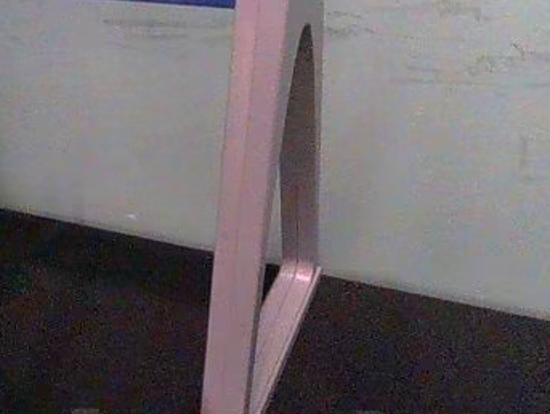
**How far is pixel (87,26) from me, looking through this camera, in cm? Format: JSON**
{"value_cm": 41.2}

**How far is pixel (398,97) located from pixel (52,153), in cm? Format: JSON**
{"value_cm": 25.7}

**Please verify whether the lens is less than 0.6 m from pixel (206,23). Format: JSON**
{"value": true}

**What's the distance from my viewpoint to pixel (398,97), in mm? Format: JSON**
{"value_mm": 381}

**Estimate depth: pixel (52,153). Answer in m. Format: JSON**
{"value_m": 0.468}

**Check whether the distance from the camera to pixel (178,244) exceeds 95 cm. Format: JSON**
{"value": false}

